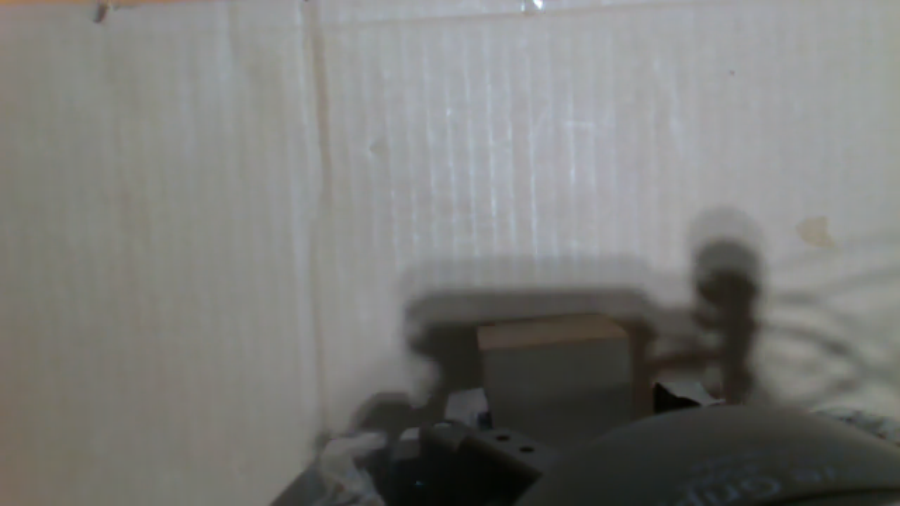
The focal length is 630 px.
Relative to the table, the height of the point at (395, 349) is 0 mm.
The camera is 253 mm above the table.
